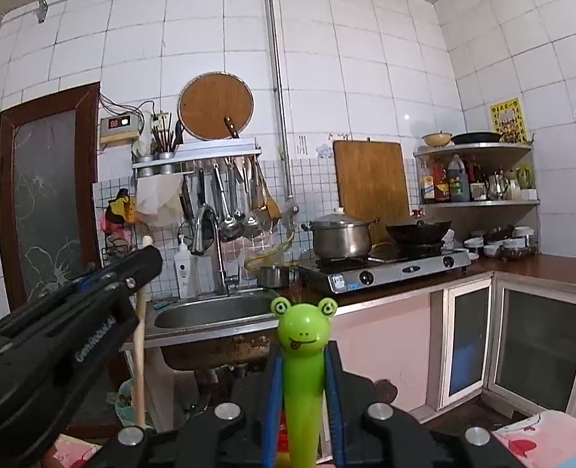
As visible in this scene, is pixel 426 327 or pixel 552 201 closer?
pixel 426 327

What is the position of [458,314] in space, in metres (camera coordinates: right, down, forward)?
(0.728, 0.328, 1.191)

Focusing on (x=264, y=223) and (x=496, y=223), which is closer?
(x=264, y=223)

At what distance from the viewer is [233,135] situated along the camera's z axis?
1.477 m

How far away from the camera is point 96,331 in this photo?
0.081 metres

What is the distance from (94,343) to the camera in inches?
3.08

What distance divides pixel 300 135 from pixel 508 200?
116.5 centimetres

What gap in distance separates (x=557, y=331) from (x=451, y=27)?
2.151 meters

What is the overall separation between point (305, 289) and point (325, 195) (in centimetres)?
54.0

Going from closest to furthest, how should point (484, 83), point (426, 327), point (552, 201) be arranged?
point (426, 327) < point (552, 201) < point (484, 83)

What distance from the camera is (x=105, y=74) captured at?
51.41 inches

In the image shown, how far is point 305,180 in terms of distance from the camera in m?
1.586

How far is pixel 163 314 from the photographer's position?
1138 millimetres

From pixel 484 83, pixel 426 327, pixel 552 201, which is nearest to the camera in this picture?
pixel 426 327

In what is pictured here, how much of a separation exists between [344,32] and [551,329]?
1.913m

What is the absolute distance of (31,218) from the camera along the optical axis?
4.051 feet

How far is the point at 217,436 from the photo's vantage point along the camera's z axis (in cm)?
6.3

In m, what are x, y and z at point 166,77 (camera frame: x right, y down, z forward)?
(-0.613, -0.800, 1.396)

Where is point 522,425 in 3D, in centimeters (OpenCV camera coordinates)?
(31.2, 24.6, 28.1)

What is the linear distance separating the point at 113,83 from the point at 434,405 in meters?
2.208

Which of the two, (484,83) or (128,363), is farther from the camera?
(484,83)

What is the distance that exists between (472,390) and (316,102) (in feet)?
5.531

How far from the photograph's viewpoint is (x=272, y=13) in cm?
151.4
